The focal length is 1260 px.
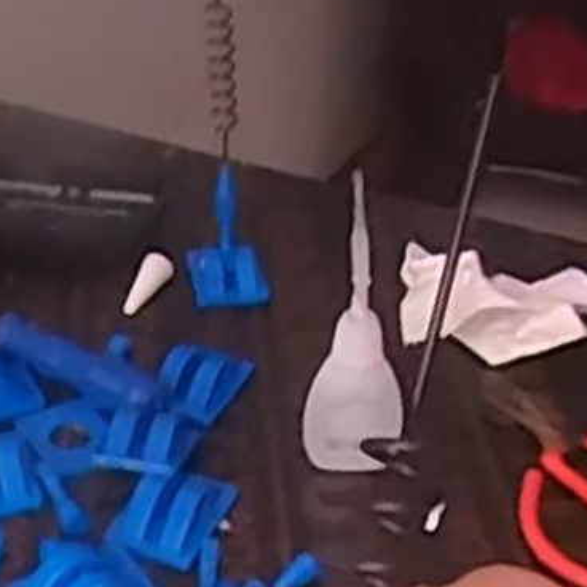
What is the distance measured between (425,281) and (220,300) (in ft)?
0.306

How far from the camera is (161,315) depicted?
0.577 m

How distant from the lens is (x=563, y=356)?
0.538m

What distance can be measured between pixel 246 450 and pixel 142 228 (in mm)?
164

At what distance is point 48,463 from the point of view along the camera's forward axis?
481 millimetres

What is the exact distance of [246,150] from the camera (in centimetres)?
221.2

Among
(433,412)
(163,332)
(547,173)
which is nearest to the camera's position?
(433,412)

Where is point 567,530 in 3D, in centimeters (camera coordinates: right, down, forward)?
(9.6, 8.3, 45.9)

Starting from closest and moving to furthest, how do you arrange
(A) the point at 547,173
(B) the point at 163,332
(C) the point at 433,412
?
(C) the point at 433,412 → (B) the point at 163,332 → (A) the point at 547,173

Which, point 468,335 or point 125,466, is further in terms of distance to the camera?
point 468,335

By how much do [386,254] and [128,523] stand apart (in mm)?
212

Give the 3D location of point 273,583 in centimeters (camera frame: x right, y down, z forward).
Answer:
(-0.7, 10.0, 44.2)

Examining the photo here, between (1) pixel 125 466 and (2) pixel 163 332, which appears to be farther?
(2) pixel 163 332

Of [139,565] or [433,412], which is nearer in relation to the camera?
[139,565]

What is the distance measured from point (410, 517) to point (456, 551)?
2.4 centimetres

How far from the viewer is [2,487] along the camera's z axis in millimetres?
462

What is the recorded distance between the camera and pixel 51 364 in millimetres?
528

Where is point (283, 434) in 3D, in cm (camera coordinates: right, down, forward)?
(-0.4, 5.6, 50.6)

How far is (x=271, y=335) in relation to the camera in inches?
22.13

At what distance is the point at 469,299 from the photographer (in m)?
0.536

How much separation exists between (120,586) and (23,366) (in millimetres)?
145

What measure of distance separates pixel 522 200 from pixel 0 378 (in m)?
1.517

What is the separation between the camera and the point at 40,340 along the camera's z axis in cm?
53.1
